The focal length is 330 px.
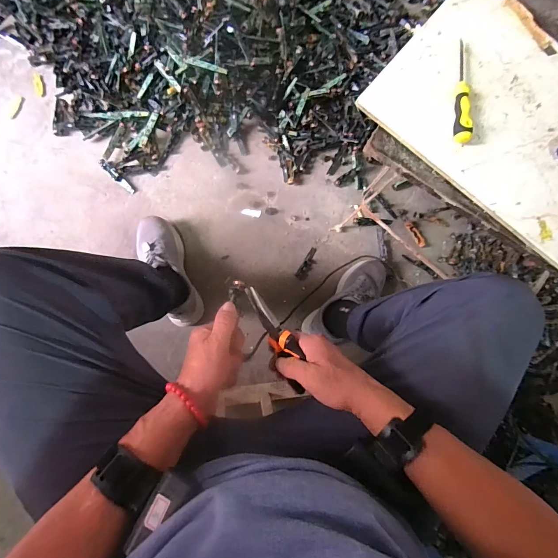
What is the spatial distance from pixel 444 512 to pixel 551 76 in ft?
1.908

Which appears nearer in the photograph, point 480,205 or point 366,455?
point 366,455

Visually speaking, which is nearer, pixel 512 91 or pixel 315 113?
pixel 512 91

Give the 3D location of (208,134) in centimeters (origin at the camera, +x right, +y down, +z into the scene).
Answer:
(-18.0, -36.7, 84.1)

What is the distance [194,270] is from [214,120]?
1.261 ft

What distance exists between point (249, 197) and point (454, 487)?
27.96 inches

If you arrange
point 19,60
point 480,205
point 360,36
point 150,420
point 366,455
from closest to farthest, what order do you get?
point 150,420
point 366,455
point 480,205
point 19,60
point 360,36

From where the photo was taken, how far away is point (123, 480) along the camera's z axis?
291 mm

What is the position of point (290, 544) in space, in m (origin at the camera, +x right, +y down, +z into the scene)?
(0.009, 0.205, 0.260)

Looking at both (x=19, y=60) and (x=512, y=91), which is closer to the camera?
(x=512, y=91)

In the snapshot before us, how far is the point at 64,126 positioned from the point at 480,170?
2.879ft

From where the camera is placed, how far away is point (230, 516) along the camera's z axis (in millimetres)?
265

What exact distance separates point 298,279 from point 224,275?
184 millimetres

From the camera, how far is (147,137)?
2.627ft

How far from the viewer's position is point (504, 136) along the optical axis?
0.458m

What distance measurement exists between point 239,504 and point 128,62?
2.992 ft

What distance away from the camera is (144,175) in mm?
809

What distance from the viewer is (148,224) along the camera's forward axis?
2.437 ft

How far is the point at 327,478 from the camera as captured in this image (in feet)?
1.018

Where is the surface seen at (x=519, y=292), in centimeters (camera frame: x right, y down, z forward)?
(28.9, 1.6, 40.5)

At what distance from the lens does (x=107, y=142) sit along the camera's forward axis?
0.799 m

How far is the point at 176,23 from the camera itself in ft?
2.400

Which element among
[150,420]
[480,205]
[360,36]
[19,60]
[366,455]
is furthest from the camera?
[360,36]
